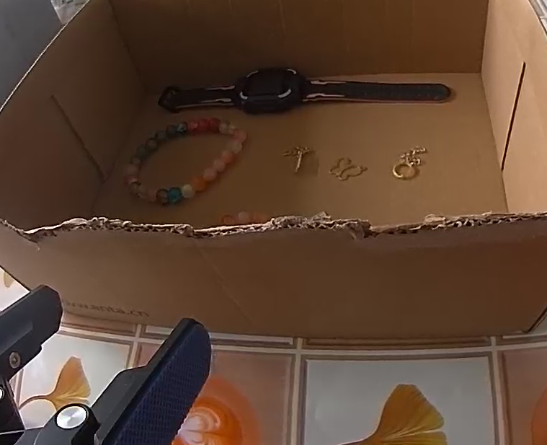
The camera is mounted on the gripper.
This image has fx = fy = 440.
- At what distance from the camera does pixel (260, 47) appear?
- 32.9 cm.
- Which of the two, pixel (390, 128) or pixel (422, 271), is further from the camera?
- Pixel (390, 128).
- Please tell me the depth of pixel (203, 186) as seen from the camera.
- 29.7 cm.
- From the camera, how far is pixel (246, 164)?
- 30.4 cm.
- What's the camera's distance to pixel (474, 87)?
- 29.5 cm.
